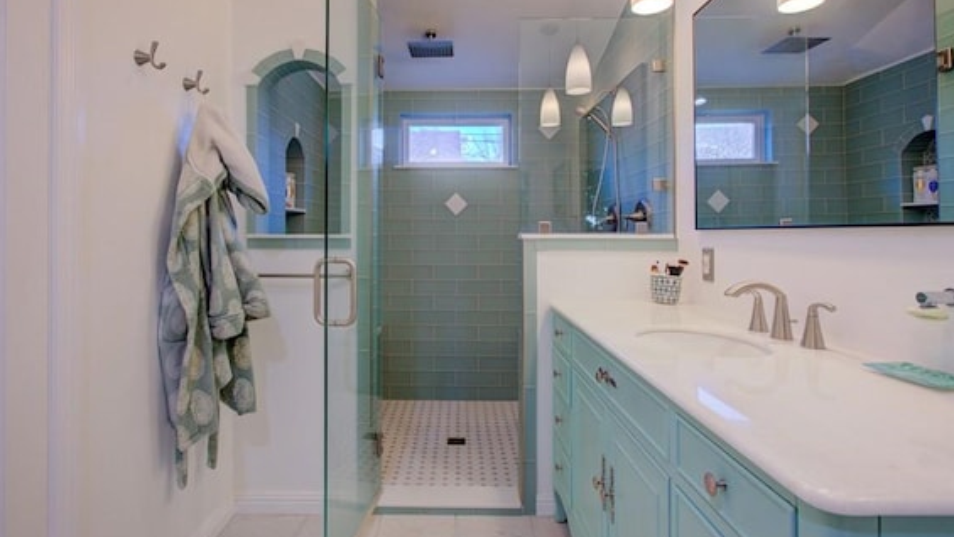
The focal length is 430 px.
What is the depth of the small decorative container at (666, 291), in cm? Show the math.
Endpoints: (650, 289), (681, 289)
Physical size ≈ 13.3 cm
Size in the image = 681 − 650 = 31 px
Depth = focal length × physical size / size in the image = 430 × 13.3 / 31 = 184.5 cm
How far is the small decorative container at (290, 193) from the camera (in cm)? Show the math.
Endpoints: (290, 171), (290, 209)
Physical size ≈ 19.3 cm
Size in the image = 209 − 171 = 38 px
Depth = focal length × physical size / size in the image = 430 × 19.3 / 38 = 218.4 cm
